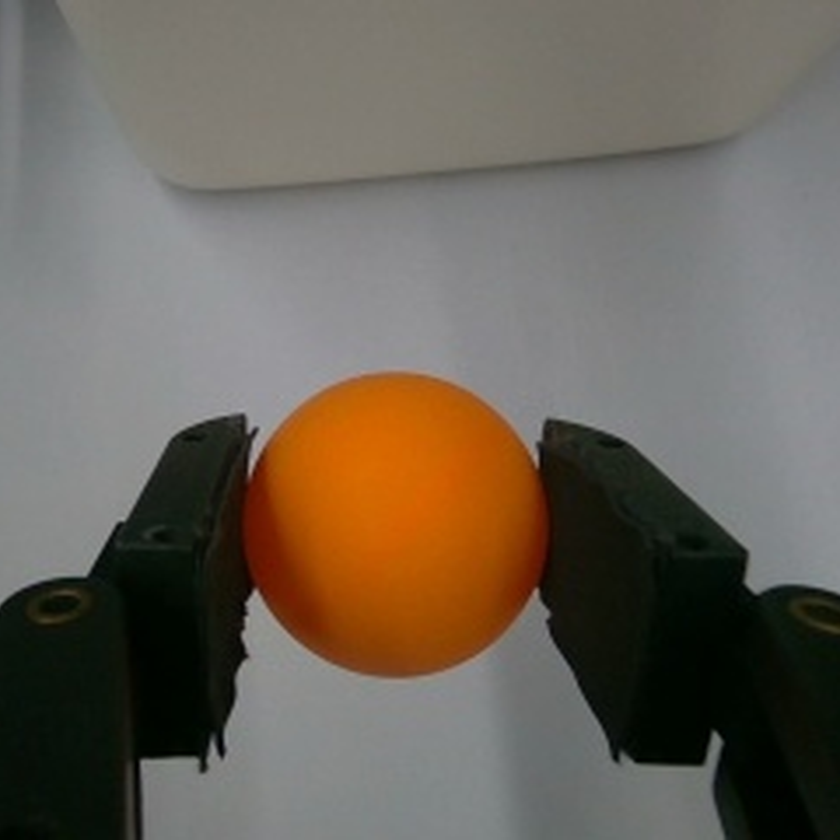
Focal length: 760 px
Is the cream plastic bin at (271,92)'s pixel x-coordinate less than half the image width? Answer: yes
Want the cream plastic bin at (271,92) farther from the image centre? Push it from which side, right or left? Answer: right
